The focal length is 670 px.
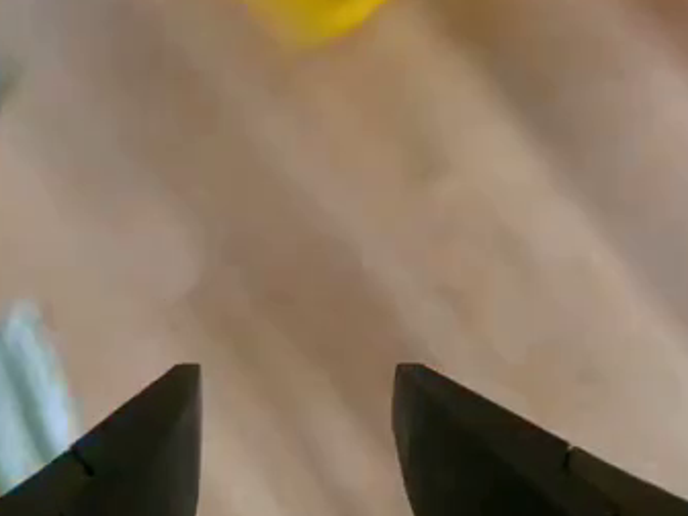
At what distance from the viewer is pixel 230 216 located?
0.198 meters

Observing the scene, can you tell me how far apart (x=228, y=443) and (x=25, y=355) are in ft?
0.232

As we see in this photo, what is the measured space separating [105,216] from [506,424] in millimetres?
151

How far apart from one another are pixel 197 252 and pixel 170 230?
0.035ft

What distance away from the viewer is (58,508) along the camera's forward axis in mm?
57

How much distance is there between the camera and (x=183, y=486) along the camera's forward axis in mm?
84

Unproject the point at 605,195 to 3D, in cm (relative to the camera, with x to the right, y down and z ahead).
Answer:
(7.1, -1.7, 19.7)

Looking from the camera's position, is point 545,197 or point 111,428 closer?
point 111,428

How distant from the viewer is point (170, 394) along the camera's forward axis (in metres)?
0.088

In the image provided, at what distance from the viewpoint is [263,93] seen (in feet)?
0.647

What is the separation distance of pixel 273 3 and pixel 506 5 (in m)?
0.066

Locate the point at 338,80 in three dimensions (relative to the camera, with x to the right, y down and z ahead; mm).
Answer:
(-2, -51, 197)

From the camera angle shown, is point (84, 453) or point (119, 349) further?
point (119, 349)

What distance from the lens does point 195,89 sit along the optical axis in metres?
0.197

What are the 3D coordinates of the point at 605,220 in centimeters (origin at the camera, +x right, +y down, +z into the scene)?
(7.1, -1.0, 19.7)

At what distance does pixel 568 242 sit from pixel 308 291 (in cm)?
7.4

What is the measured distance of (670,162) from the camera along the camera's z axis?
19.7 centimetres

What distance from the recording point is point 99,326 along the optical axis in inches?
7.85

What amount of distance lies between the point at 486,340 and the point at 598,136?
0.064 metres

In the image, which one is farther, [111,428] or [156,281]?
[156,281]

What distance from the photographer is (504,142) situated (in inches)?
7.74
